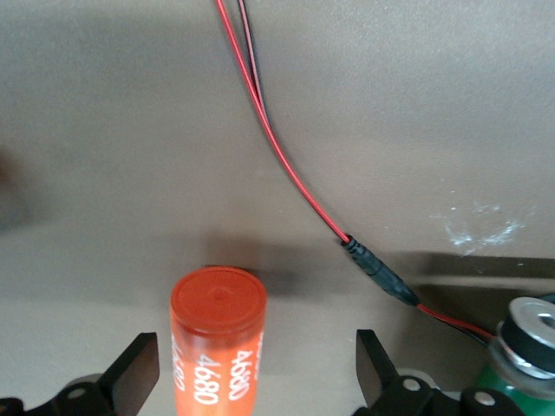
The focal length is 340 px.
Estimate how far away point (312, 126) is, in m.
0.147
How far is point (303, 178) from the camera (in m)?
0.158
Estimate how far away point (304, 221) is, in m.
0.169
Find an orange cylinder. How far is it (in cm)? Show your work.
Pixel: (218, 302)
Endpoints: (172, 341), (262, 341)
Apparent size = 262 − 172 = 90 px
Actual size ≈ 4.3 cm
Depth = focal length × actual size ÷ apparent size = 340 × 4.3 ÷ 90 = 16.2 cm
